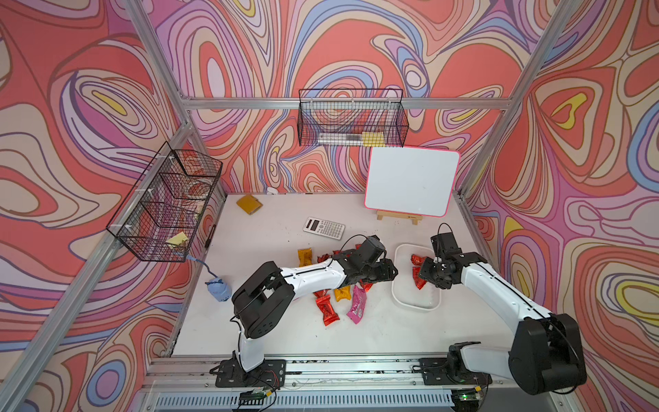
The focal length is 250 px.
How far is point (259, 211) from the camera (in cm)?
116.0
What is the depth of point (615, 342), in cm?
59.4
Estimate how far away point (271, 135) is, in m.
1.03
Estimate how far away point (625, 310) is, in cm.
57.4
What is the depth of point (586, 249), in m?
0.66
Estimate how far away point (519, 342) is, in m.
0.43
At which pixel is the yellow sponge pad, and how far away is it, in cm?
(248, 202), 118.1 cm
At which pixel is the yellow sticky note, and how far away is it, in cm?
(180, 237), 73.4 cm
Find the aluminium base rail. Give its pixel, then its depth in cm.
(368, 383), 74.1 cm
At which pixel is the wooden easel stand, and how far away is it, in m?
(415, 218), 1.066 m
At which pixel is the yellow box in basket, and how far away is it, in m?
(370, 139), 0.836 m
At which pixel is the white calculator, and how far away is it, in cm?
(331, 229), 107.3 cm
